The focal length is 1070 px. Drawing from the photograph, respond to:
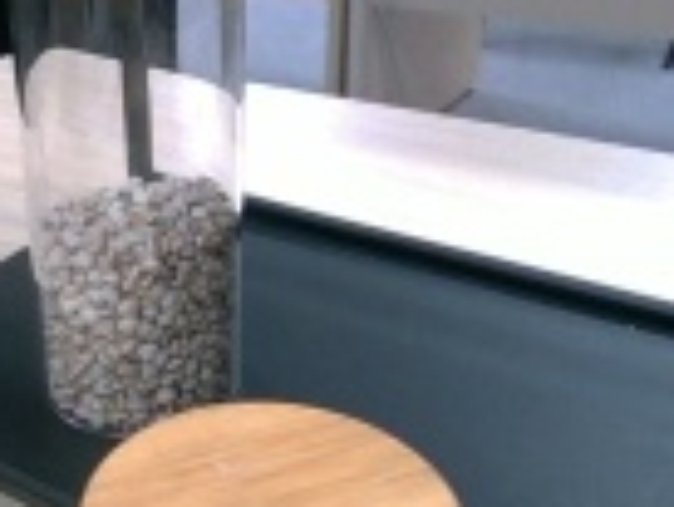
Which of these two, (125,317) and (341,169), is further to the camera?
(341,169)

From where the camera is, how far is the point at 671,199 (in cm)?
55.9

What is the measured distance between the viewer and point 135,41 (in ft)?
1.000

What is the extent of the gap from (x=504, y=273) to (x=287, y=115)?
232 millimetres

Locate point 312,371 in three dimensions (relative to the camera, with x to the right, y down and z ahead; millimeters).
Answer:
(-10, 42, 393)

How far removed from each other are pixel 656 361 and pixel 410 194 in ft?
0.557

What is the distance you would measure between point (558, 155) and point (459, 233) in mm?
114

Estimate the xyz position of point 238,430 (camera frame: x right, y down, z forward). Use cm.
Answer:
(-2.2, 3.9, 23.4)

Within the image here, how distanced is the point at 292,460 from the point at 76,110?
0.141m

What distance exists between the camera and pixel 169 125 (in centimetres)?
31.9

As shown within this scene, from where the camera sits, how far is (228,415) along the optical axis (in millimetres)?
239

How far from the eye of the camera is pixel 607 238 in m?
0.520

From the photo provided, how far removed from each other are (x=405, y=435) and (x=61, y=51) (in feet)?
0.548

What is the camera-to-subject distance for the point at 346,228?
484mm

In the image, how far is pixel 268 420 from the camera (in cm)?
23.7

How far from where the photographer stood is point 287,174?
572mm

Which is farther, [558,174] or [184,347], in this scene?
[558,174]

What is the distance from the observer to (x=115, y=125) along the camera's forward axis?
1.039 feet

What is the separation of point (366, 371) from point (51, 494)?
129 mm

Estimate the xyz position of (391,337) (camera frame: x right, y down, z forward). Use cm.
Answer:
(1.8, 3.2, 42.1)
